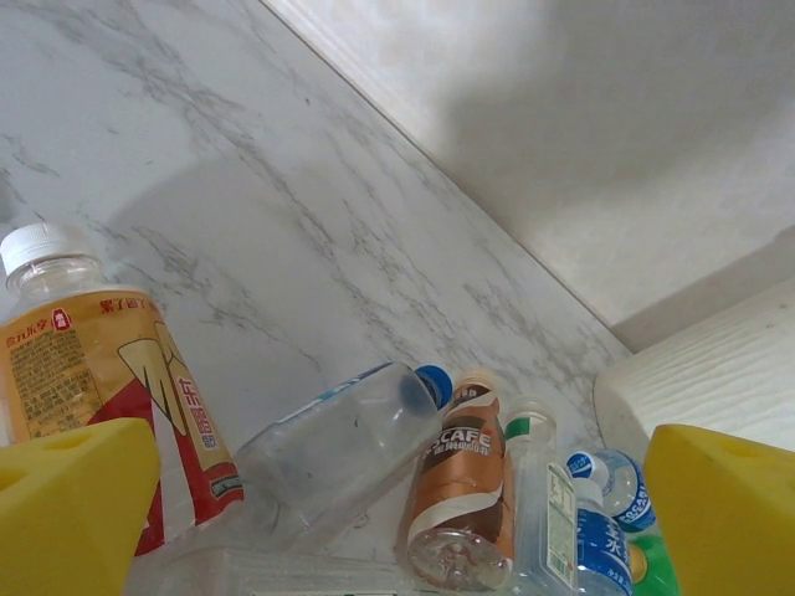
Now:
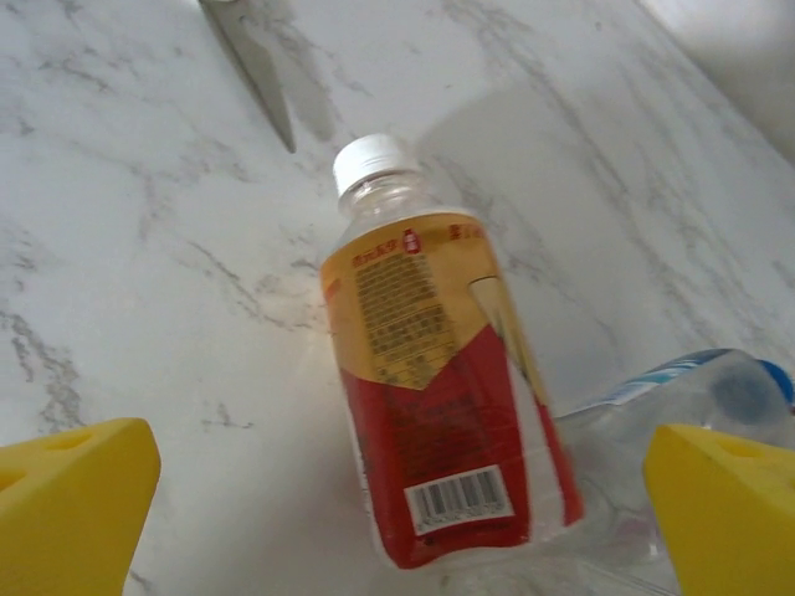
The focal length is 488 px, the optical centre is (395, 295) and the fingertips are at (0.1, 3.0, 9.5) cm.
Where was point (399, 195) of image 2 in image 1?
[73, 275]
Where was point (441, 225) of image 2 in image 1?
[92, 302]
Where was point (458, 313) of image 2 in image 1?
[106, 374]
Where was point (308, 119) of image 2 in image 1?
out of view
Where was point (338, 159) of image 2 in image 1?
[3, 244]
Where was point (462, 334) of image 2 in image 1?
[108, 390]
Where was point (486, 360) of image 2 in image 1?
[130, 408]
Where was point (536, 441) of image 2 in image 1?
[173, 464]
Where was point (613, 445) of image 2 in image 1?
[272, 455]
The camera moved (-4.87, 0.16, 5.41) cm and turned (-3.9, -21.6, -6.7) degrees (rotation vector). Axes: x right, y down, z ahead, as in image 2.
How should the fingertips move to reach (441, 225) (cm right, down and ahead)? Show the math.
In image 1: (92, 302)
Lens distortion: small
With the camera's turn undone = (92, 302) rotated by (3.9, 21.6, 6.7) degrees = (309, 249)
Parallax in x = 309 - 441 = -132 px
Pixels from centre = 309 - 395 = -86 px
Depth = (focal length * move right - pixels from centre * move ahead) / parallax = (488 * (-4.87) - (-86) * 5.41) / (-132) = (-2376.56 - (-465.26)) / (-132) = -1911.3 / (-132) = 14.5 cm
Right of the camera = (x - centre x) * depth / focal length = (441 - 395) * 14.5 / 488 = 1.4 cm
Down from the camera = (y - centre y) * depth / focal length = (225 - 295) * 14.5 / 488 = -2.1 cm
From the fingertips = (right, down, depth) - fingertips = (1.4, -2.1, 14.5) - (0.1, 3.0, 9.5) = (1.3, -5.1, 5.0) cm
Between the fingers? no
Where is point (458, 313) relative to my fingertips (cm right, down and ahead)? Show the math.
In image 1: (106, 374)
Lens distortion: small
With the camera's turn undone = (106, 374) rotated by (3.9, 21.6, 6.7) degrees = (314, 312)
Parallax in x = 314 - 458 = -144 px
Pixels from centre = 314 - 395 = -81 px
Depth = (focal length * move right - pixels from centre * move ahead) / parallax = (488 * (-4.87) - (-81) * 5.41) / (-144) = (-2376.56 - (-438.21)) / (-144) = -1938.35 / (-144) = 13.5 cm
Right of the camera = (x - centre x) * depth / focal length = (458 - 395) * 13.5 / 488 = 1.7 cm
Down from the camera = (y - centre y) * depth / focal length = (313 - 295) * 13.5 / 488 = 0.5 cm
From the fingertips = (right, down, depth) - fingertips = (1.7, 0.5, 13.5) - (0.1, 3.0, 9.5) = (1.6, -2.5, 4.0) cm
Between the fingers? no
